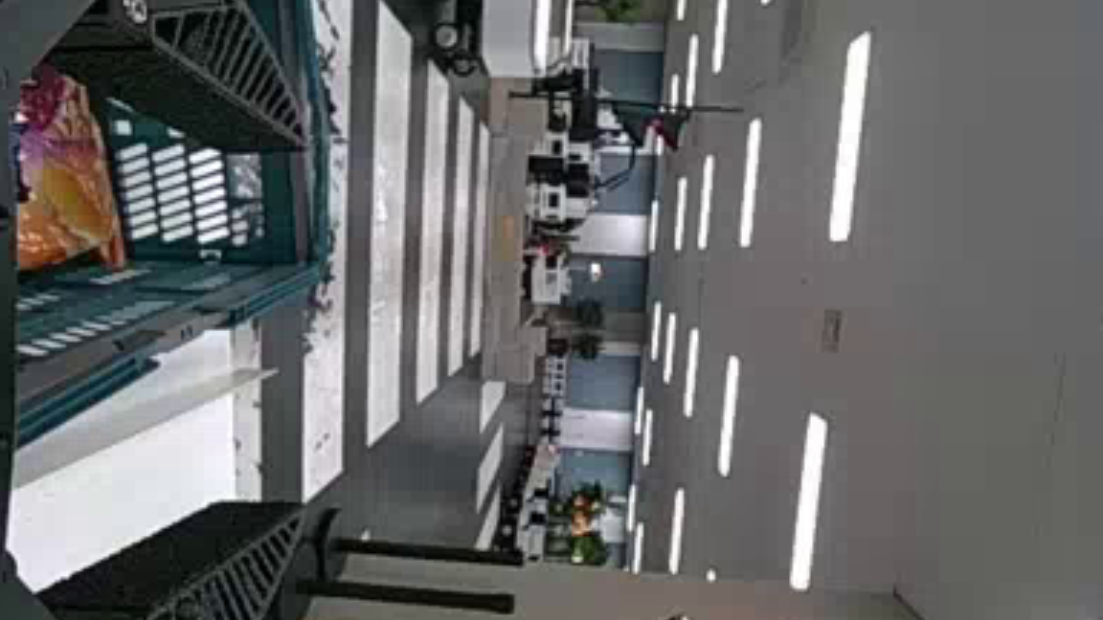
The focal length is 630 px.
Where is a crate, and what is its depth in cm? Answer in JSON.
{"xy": [216, 210], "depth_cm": 43.5}
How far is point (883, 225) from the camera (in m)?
3.431
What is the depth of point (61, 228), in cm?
34.9
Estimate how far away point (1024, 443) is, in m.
2.229
